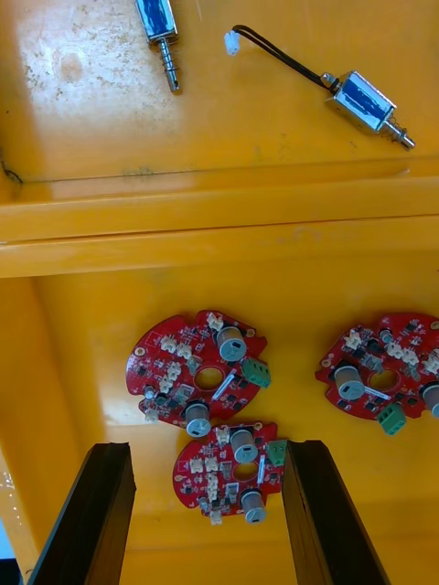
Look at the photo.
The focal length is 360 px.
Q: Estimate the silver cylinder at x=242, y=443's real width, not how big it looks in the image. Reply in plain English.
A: The silver cylinder at x=242, y=443 measures 15 millimeters across.
